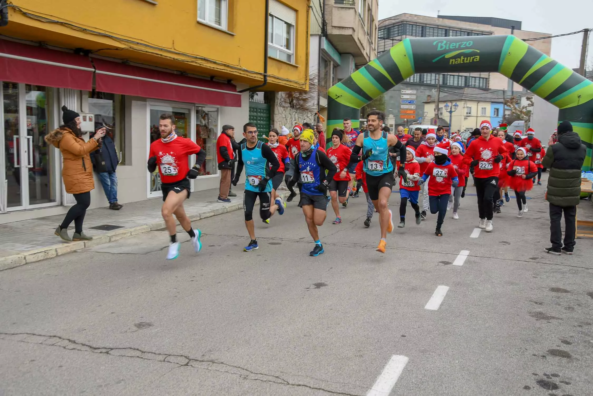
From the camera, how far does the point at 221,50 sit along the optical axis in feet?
44.7

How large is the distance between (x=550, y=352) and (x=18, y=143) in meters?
9.21

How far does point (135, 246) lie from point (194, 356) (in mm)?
4665

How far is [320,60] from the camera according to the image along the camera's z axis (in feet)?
71.3

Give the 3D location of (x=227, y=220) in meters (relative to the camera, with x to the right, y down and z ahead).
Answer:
(-1.44, 0.46, 10.88)

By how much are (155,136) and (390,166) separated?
750 centimetres

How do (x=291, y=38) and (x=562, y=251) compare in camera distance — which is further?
(x=291, y=38)

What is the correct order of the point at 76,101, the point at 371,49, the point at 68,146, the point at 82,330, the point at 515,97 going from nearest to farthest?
1. the point at 82,330
2. the point at 68,146
3. the point at 76,101
4. the point at 371,49
5. the point at 515,97

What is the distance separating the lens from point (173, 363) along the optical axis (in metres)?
3.75

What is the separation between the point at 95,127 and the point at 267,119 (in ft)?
26.5

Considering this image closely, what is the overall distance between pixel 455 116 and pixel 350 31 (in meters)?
56.5

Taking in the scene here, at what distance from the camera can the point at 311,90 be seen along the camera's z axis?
20438mm

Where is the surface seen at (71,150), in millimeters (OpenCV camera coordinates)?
(-3191, -667, 7406)

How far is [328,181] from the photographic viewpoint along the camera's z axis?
24.5 feet

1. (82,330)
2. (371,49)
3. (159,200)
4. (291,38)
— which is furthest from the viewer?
(371,49)

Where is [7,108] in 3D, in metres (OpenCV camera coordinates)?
(-5.16, -1.59, 9.32)

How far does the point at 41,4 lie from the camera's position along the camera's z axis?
8500 mm

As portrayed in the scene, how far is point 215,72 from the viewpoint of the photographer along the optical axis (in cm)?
1384

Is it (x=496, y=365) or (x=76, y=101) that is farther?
(x=76, y=101)

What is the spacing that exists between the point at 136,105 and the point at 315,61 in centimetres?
1073

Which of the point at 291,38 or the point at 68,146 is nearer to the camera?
the point at 68,146

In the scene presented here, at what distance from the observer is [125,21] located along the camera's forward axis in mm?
10391

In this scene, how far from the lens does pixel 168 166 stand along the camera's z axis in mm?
6984
